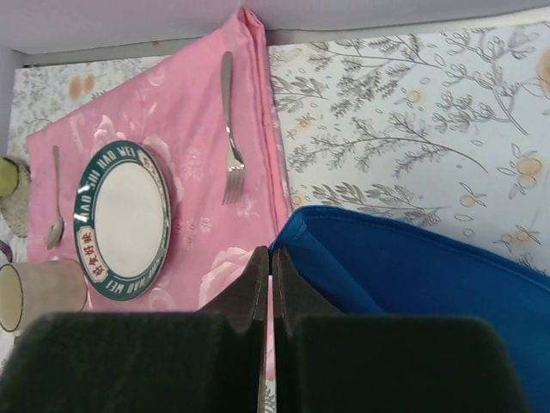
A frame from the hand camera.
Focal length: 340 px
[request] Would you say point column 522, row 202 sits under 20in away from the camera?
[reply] Yep
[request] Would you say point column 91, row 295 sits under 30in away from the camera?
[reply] Yep
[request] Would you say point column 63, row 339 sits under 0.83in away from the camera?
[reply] Nope
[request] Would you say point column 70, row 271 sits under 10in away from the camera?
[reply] Nope
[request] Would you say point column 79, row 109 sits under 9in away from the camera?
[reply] Nope
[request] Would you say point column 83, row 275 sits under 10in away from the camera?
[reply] Nope
